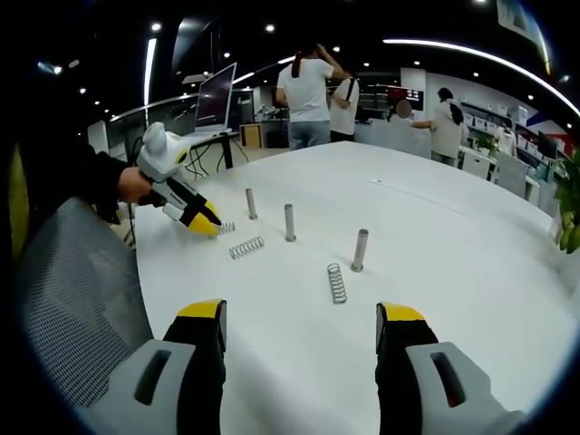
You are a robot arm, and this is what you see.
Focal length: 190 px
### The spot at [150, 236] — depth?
about 31.9 cm

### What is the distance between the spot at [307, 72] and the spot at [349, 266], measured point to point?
about 151.9 cm

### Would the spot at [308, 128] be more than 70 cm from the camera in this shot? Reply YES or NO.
YES

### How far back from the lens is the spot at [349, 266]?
about 24.0 cm

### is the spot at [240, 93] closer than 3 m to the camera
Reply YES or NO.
NO

